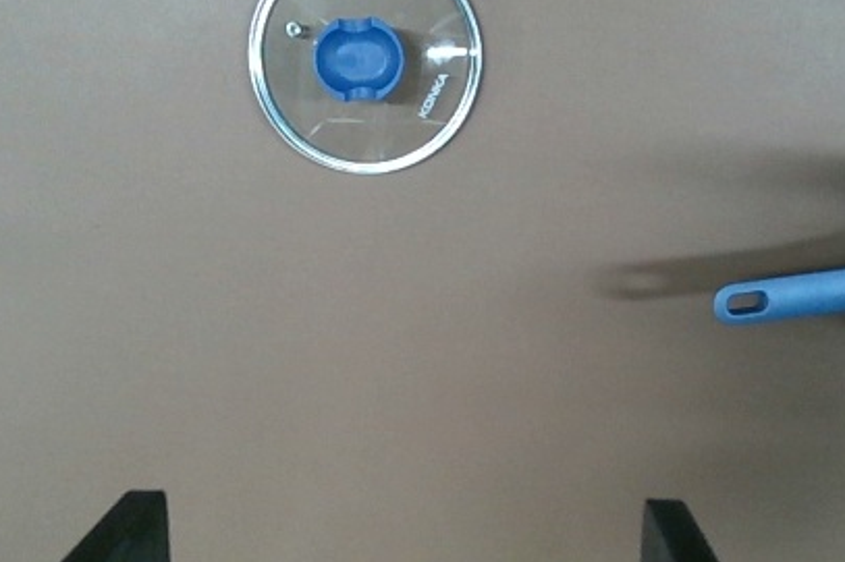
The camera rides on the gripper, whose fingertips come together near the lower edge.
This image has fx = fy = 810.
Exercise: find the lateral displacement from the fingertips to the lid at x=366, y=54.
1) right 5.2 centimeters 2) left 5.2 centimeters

2

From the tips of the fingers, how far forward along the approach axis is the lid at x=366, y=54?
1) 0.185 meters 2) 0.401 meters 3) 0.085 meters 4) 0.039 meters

2

